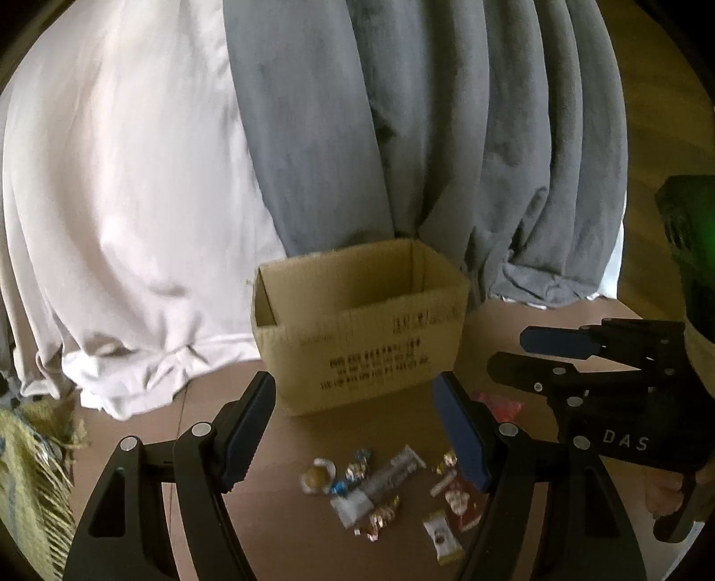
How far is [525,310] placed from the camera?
0.467 metres

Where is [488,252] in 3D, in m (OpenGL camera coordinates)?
(0.208, 0.080, -0.388)

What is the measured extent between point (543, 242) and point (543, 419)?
0.320 metres

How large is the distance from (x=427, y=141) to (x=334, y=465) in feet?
1.327

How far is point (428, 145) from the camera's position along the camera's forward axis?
0.304 metres

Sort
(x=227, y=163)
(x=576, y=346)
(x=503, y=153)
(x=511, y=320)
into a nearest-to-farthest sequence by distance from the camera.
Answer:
(x=576, y=346), (x=227, y=163), (x=503, y=153), (x=511, y=320)

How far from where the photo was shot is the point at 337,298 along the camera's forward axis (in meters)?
0.410

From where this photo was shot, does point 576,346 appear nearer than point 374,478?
Yes

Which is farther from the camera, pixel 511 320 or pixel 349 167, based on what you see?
pixel 511 320

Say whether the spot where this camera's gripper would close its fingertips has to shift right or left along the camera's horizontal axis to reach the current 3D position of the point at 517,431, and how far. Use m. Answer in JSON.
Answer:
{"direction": "right", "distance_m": 0.050}

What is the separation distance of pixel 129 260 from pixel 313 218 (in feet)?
0.873

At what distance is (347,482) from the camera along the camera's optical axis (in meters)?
0.238

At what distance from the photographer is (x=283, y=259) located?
14.27 inches

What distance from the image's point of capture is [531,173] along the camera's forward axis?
1.083ft

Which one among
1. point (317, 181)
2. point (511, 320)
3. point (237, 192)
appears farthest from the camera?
point (511, 320)

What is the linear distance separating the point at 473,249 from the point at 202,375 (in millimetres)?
490

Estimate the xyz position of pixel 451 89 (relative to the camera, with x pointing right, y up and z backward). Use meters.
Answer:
(0.118, 0.263, -0.246)

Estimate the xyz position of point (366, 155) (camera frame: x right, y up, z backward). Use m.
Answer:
(0.013, 0.172, -0.288)

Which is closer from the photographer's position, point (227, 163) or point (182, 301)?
point (227, 163)

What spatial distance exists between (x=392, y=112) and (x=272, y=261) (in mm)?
249

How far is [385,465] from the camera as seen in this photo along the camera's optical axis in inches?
10.27

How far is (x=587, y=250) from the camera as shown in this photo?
40.9 centimetres

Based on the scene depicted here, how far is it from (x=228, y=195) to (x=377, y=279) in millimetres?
242

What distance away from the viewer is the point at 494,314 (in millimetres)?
467

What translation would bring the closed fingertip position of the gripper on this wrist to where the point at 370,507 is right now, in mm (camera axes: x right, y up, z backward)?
(16, -164, -84)

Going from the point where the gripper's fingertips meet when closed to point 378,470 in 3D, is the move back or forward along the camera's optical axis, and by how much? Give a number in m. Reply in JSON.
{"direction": "forward", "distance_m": 0.125}

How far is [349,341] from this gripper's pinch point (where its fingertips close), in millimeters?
141
